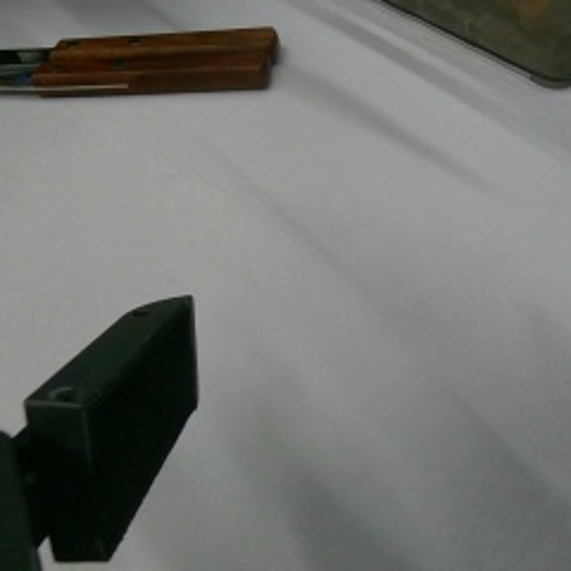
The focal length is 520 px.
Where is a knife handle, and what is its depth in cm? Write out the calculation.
Position in the image: (222, 70)
Edge pixels: (31, 78), (269, 69)
Size in the image = √((269 − 31)² + (78 − 69)²) = 238 px
Actual size ≈ 9.8 cm
Distance from the camera = focal length × actual size ÷ size in the image = 520 × 9.8 ÷ 238 = 21.4 cm
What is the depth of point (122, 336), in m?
0.07
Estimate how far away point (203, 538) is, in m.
0.11
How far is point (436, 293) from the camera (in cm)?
14.6
